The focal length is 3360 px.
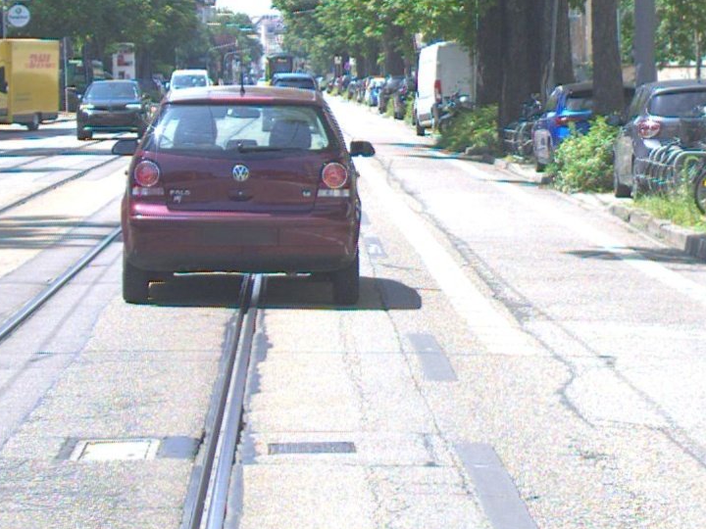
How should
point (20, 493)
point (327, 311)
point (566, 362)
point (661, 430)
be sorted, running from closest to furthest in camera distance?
1. point (20, 493)
2. point (661, 430)
3. point (566, 362)
4. point (327, 311)

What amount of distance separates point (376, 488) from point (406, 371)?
4.86 m

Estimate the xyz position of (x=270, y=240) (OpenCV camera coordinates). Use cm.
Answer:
(-53, -15, 2172)

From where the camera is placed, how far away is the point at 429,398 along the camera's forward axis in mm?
15979

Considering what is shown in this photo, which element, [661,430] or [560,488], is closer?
[560,488]

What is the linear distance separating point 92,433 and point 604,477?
240 cm

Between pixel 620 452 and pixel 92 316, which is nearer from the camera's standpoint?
pixel 620 452

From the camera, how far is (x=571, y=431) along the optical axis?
48.1 feet

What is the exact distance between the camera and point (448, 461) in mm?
13377

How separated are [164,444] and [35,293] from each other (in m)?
9.58

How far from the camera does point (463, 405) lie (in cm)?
1561

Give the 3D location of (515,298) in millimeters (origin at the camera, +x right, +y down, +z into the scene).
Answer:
(1131, 233, 23414)

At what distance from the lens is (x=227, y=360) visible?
58.8ft

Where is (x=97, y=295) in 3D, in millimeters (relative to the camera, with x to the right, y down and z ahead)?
(-1776, 212, 23333)

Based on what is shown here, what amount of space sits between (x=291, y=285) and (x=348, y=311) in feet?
1.32

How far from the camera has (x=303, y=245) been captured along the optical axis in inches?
855

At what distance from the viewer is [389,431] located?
568 inches

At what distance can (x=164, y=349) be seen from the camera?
18.6 metres

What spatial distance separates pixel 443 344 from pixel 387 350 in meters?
0.55

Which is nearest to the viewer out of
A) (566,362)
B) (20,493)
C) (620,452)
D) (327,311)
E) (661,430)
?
(20,493)

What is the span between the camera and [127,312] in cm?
2143

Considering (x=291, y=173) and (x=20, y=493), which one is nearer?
(x=20, y=493)

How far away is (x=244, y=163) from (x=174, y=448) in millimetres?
8061
